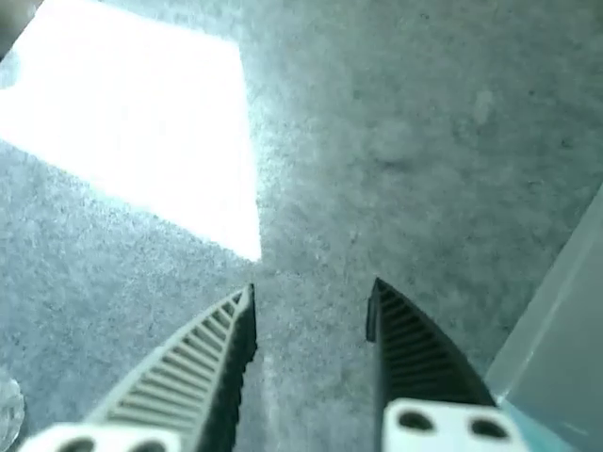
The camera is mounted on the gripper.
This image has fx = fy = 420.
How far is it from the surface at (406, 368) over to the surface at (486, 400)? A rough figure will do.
16mm
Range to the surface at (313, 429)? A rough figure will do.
244mm
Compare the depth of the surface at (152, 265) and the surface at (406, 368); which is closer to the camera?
the surface at (406, 368)
